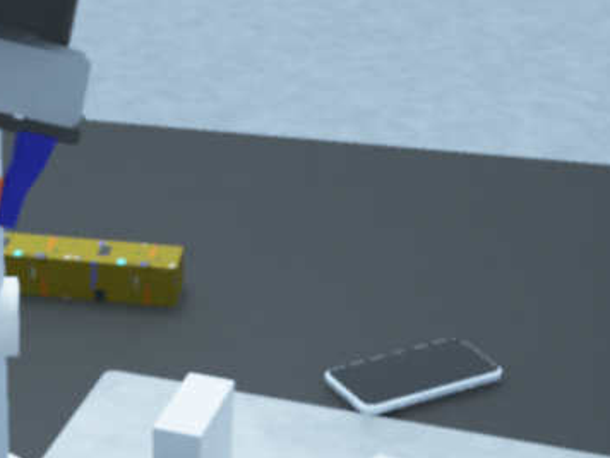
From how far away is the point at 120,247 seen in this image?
147.2cm

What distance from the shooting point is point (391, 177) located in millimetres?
1764

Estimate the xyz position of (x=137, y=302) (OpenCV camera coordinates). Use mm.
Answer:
(-154, 68, 1456)

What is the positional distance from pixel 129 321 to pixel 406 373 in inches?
10.22

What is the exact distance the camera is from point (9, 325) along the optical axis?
3.464ft

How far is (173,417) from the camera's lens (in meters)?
1.116

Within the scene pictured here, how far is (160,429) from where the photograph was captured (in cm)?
110.3

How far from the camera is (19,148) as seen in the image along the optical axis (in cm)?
70.6

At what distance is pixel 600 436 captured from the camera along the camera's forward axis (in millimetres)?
1293

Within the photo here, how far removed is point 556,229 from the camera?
1660 mm

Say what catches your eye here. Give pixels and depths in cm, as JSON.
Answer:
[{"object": "box", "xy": [95, 270], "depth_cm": 144.6}, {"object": "phone", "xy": [412, 376], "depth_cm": 134.2}]

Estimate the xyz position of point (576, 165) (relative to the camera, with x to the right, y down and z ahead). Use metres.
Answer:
(0.310, -0.073, 1.824)
